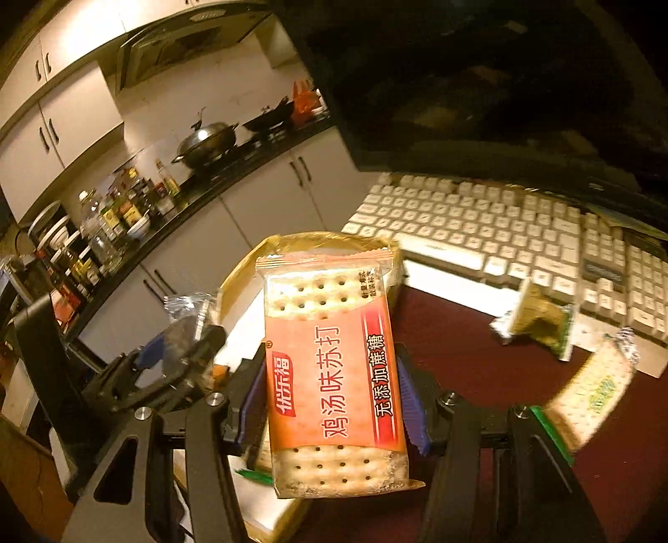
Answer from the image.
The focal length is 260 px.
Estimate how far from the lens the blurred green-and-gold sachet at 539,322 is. 15.2 centimeters
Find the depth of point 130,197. 84.0 centimeters
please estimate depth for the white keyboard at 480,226 23.8 centimeters
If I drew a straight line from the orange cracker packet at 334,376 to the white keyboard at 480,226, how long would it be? 23.1 centimeters
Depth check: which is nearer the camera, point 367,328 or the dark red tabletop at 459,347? point 367,328
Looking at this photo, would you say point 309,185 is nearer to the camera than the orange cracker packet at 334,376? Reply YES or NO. NO
